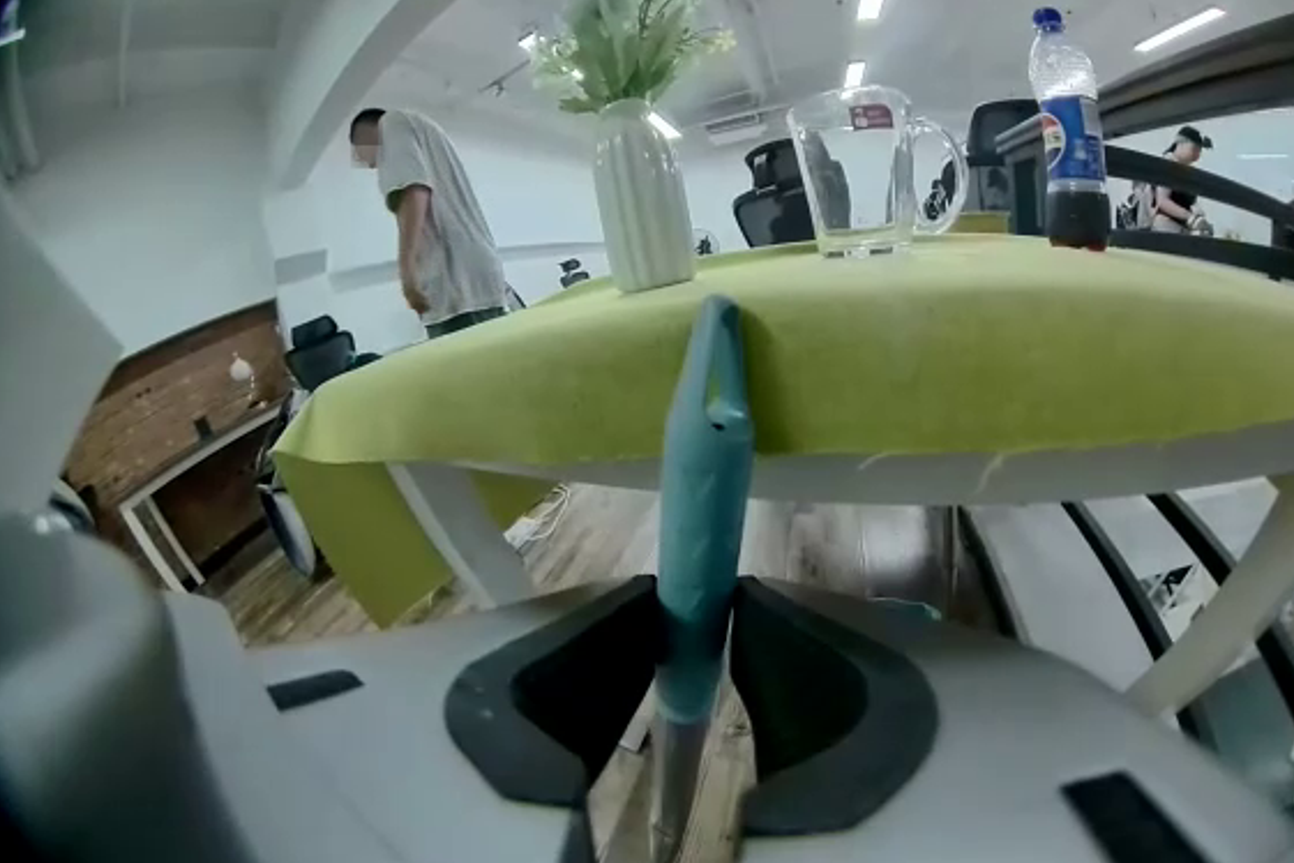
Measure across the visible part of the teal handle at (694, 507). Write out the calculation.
True size ≈ 2.1 cm
Edge pixels: (661, 505), (744, 512)
Size in pixels = √((744 - 661)² + (512 - 505)²) = 83 px
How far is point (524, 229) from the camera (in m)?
3.665
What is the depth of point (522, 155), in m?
3.432
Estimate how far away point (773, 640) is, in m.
0.075
